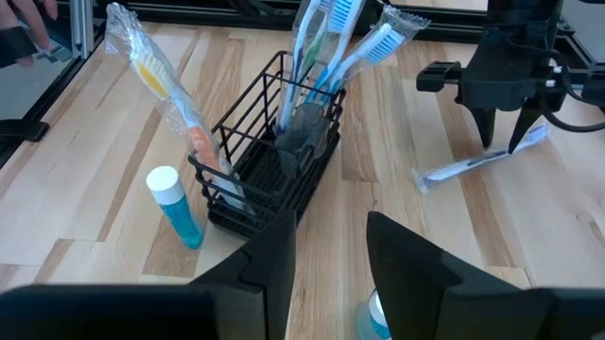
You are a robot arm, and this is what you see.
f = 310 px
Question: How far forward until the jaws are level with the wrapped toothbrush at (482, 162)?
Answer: 0.235 metres.

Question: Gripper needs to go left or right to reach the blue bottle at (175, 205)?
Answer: Left.

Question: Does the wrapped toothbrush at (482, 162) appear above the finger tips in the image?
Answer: Yep.

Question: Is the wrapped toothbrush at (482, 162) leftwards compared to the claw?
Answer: Nope.

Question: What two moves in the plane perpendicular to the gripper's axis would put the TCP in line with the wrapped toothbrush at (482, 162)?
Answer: Right: 0.196 metres / down: 0.058 metres.

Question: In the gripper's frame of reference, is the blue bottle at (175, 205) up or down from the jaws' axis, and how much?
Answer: Down: 0.049 metres.

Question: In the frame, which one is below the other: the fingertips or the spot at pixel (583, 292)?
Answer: The spot at pixel (583, 292).

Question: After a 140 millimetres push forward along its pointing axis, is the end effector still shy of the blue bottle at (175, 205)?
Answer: Nope.

